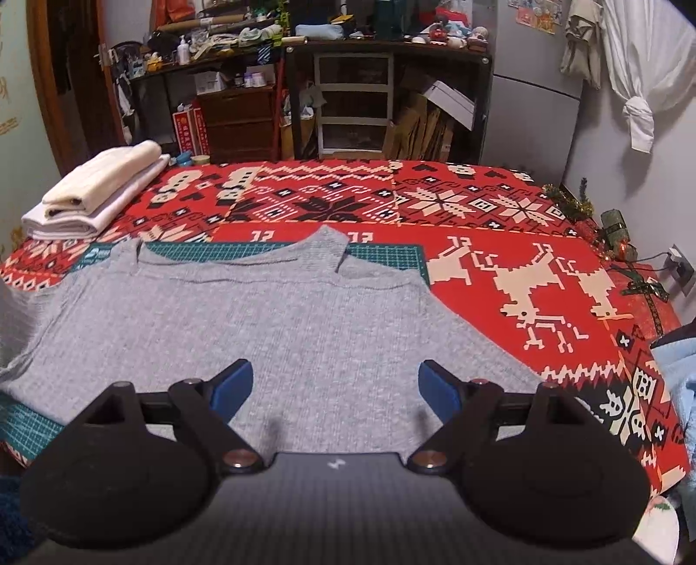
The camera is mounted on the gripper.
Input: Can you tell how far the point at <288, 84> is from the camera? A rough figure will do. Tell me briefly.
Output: About 59 in.
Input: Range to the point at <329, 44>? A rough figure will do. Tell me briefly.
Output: It's about 51 in away.
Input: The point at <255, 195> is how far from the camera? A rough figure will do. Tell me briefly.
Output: Maybe 18 in.
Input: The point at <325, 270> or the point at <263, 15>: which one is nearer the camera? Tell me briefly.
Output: The point at <325, 270> sits closer.
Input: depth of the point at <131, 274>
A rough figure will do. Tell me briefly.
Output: Somewhere near 12 in.
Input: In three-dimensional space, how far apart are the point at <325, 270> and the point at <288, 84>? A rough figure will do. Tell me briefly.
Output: About 64 in.
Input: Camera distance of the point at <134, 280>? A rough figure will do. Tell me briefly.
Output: 12 in from the camera.
